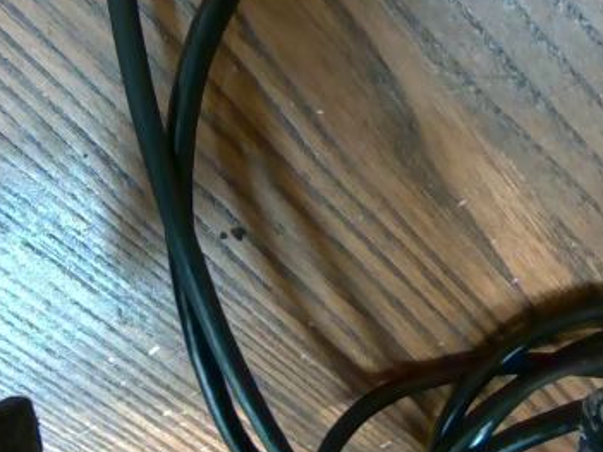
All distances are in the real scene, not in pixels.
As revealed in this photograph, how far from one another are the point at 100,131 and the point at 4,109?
1.7cm

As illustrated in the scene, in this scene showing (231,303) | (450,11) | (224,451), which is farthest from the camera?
(224,451)

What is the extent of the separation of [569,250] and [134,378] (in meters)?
0.10

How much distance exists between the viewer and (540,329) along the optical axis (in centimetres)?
12.5

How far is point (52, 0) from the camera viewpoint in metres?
0.09

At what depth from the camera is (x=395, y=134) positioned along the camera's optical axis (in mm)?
105

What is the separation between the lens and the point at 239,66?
0.10m

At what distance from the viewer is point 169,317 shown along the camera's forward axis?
4.82 inches

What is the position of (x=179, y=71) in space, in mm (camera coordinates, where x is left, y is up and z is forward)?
(21, 26, 95)

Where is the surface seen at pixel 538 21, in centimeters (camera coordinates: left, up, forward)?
(-4.1, 3.6, 9.7)

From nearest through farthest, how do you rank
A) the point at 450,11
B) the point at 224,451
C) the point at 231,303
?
1. the point at 450,11
2. the point at 231,303
3. the point at 224,451

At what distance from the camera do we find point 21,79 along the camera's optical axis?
9.8 cm

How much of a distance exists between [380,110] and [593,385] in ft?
0.30

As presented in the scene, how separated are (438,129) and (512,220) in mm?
26

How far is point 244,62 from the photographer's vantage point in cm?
9.8

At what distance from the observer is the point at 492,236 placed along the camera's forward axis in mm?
116

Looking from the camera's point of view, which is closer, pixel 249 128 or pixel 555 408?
pixel 249 128

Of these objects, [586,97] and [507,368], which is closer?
[586,97]

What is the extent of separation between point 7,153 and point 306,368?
0.253 feet

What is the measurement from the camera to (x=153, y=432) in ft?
0.45

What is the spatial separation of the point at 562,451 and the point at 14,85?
15.6cm

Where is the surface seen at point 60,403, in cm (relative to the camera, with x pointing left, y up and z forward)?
(5.7, -4.2, 13.2)
